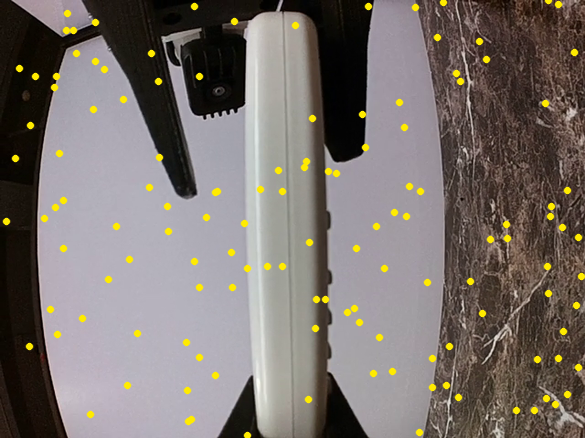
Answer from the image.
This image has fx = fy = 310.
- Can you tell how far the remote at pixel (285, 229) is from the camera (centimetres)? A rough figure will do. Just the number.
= 6
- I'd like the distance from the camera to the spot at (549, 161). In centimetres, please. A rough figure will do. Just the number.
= 20
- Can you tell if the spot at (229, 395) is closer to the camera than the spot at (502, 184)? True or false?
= false
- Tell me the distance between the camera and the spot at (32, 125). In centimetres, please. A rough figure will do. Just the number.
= 218
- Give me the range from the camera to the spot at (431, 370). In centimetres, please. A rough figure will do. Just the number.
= 50
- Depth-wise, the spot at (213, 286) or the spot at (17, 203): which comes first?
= spot at (213, 286)
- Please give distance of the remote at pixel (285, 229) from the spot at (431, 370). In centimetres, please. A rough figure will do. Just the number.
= 59
